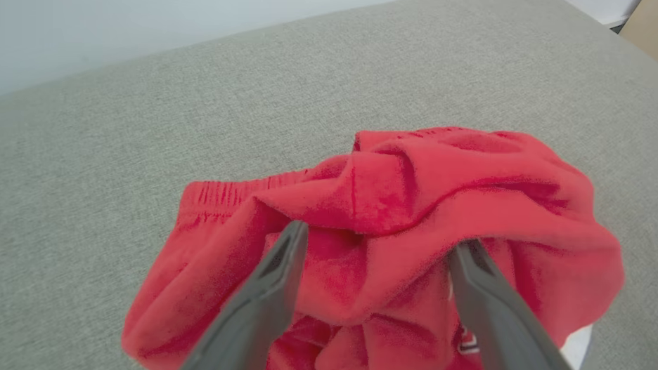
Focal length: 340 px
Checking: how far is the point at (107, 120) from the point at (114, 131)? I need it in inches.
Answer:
0.6 in
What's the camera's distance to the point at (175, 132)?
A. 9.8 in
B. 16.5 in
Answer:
A.
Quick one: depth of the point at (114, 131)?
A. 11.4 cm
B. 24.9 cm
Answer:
B.
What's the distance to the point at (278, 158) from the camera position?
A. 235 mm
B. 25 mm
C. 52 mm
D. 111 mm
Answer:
A.
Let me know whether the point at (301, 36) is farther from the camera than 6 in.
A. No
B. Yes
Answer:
B.
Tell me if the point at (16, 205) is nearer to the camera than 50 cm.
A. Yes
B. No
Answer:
A.
